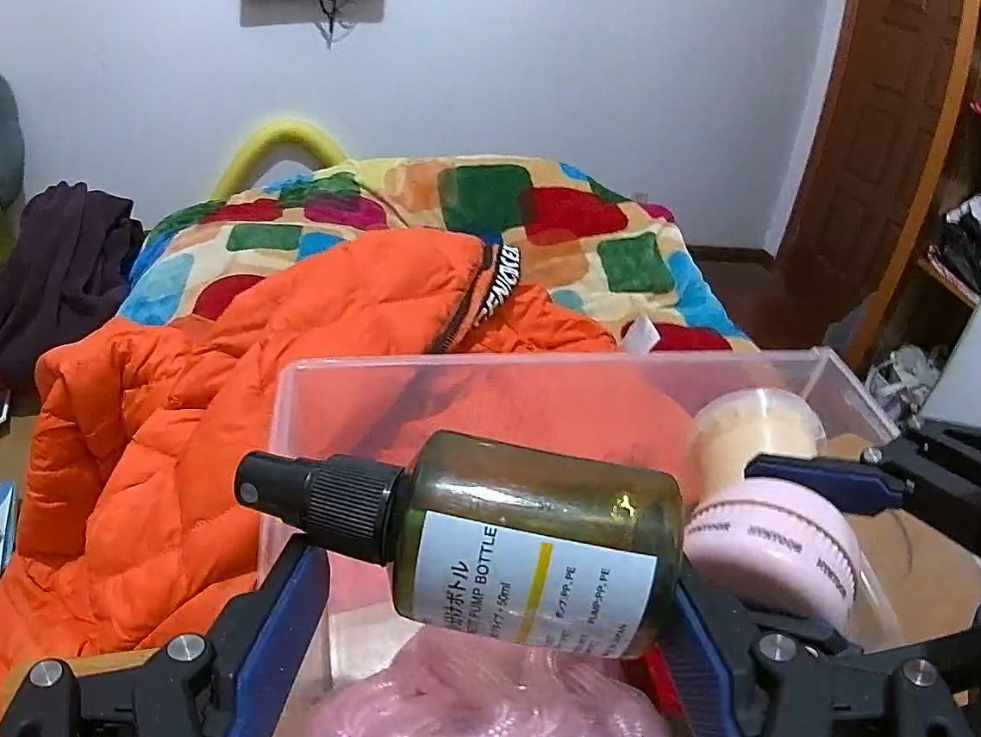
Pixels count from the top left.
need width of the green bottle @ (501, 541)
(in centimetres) 3.6 centimetres
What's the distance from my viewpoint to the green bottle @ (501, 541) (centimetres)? 8.6 centimetres
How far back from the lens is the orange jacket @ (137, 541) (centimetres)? 21.0 centimetres
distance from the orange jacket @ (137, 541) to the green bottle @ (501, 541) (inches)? 8.5 inches
